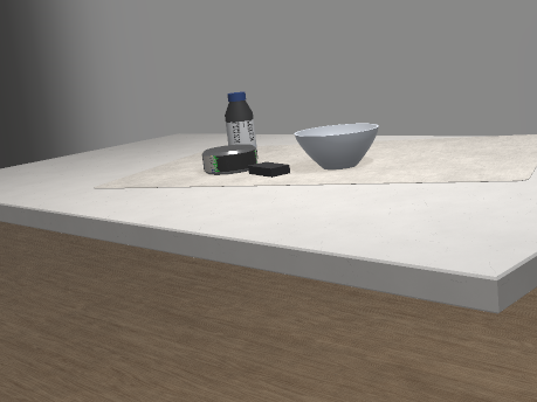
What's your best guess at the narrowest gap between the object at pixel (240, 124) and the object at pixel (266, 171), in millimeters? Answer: 111
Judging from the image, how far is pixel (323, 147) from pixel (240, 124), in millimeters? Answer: 230
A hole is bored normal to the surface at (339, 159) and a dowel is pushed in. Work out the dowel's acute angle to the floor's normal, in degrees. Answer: 50
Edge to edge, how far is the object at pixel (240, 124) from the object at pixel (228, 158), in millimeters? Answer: 27
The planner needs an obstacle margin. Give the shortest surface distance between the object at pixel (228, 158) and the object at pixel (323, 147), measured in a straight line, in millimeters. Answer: 81
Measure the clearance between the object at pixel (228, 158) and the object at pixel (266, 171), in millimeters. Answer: 20
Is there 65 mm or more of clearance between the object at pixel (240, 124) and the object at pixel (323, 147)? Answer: Yes
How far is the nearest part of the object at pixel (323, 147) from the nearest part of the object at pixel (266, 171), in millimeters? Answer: 30
